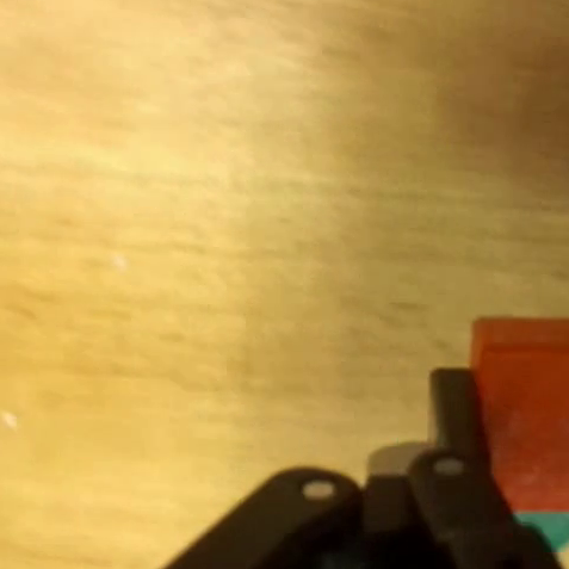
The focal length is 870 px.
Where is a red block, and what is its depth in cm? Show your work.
Location: (560, 368)
Endpoints: (559, 320), (559, 511)
Apparent size = 511 - 320 = 191 px
Physical size ≈ 3.5 cm
Depth = focal length · physical size / apparent size = 870 · 3.5 / 191 = 15.9 cm
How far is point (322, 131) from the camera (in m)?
0.261
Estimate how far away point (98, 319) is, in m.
0.287
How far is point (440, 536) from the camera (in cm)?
10.4
